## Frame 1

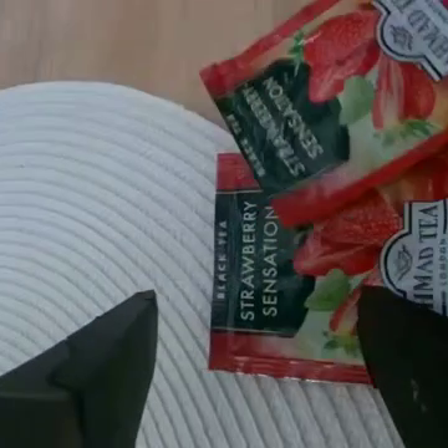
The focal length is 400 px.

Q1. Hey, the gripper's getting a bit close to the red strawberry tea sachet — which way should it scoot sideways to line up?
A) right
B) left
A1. A

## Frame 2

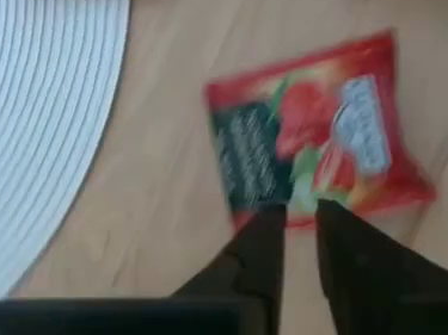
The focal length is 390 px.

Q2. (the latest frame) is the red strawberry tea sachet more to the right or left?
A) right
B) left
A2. A

